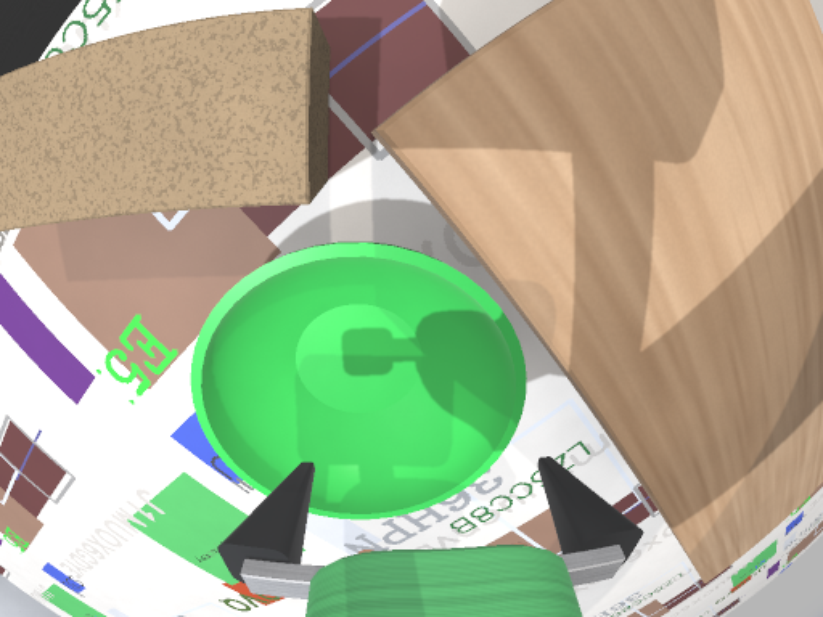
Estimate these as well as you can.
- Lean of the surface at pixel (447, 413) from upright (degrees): 48 degrees
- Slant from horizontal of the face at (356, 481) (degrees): 53 degrees
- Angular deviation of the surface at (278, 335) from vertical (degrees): 53 degrees
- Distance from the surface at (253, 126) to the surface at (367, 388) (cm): 13 centimeters
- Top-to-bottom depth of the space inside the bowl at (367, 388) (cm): 4 centimeters
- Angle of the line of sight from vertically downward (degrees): 25 degrees
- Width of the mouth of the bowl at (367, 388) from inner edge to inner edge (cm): 12 centimeters
